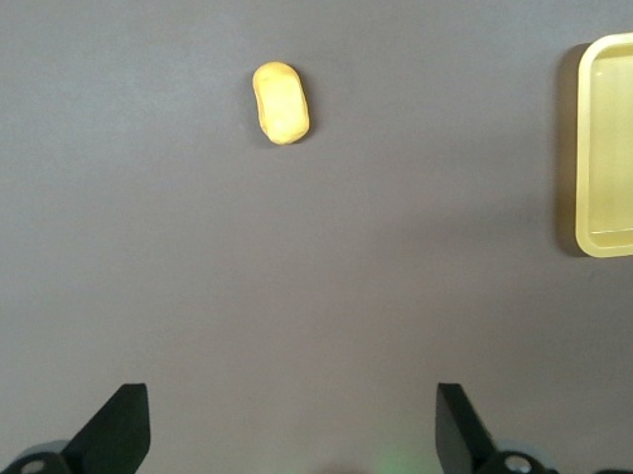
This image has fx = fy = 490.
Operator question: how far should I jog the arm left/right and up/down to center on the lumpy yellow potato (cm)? left by 4.1, up by 18.9
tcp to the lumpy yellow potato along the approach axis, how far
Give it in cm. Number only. 37.2
